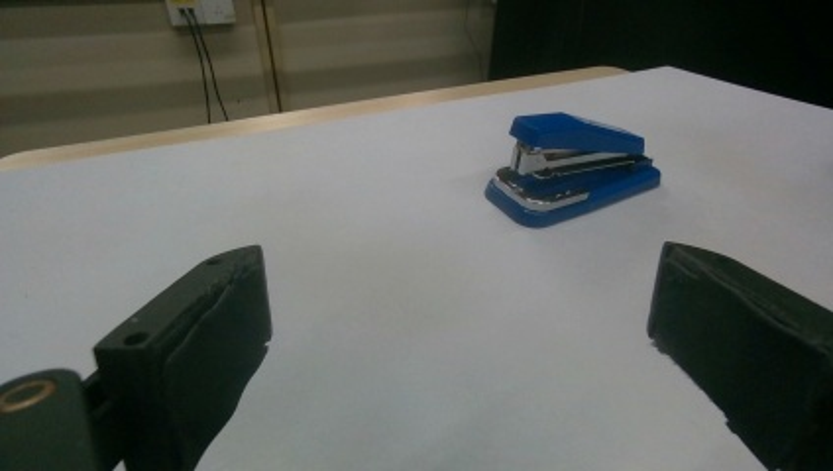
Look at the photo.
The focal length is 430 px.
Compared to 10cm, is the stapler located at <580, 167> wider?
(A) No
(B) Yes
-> (A) No
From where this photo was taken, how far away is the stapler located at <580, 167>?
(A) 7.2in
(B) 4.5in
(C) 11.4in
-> (C) 11.4in
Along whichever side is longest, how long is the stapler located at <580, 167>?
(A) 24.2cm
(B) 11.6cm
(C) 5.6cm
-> (B) 11.6cm
